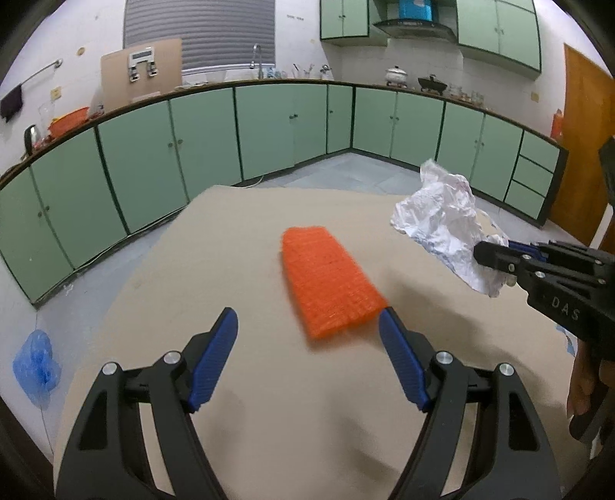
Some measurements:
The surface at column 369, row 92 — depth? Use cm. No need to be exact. 191
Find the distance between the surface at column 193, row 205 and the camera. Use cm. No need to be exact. 38
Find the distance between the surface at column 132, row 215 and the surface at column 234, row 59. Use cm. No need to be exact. 157
